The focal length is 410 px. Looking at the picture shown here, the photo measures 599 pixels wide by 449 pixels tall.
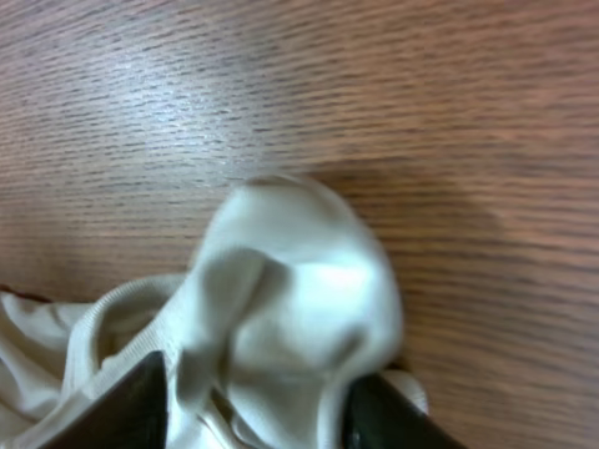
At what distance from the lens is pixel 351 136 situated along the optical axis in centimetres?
10.0

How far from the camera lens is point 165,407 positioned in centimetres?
8.9

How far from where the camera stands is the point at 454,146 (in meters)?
0.093

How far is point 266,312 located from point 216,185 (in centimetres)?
4.1

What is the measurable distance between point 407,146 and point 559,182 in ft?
0.101

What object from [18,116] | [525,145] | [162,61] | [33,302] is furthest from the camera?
[33,302]

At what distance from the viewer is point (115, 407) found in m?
0.063

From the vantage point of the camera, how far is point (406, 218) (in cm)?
10.0

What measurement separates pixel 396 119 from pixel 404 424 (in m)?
0.064

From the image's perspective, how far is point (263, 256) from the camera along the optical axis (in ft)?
0.322

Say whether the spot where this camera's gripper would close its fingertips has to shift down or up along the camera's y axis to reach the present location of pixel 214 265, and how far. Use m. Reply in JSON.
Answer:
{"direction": "up", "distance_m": 0.025}

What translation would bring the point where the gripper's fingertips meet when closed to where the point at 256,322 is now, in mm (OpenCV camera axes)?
(-1, -10, 5)

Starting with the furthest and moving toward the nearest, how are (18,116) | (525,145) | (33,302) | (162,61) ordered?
(33,302), (18,116), (162,61), (525,145)

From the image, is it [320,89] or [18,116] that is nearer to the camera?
[320,89]

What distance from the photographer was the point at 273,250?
0.319 ft

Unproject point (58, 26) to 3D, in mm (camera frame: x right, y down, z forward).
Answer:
(-79, -65, 124)

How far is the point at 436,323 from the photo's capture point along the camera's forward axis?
10.4 centimetres

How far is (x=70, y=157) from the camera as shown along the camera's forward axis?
13.6cm

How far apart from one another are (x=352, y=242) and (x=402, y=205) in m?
0.015

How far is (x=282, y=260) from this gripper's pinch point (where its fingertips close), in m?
0.027

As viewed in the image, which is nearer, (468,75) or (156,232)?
(468,75)

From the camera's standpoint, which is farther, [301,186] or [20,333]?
[20,333]

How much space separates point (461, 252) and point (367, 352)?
1.25 inches

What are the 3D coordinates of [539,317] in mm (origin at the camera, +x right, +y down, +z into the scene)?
(53, 21, 95)

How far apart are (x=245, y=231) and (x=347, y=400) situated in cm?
4.3

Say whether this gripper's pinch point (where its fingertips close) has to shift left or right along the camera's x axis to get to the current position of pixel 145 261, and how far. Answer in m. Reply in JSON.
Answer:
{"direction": "left", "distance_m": 0.044}

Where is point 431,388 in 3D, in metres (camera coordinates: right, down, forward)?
(0.034, 0.043, 0.109)
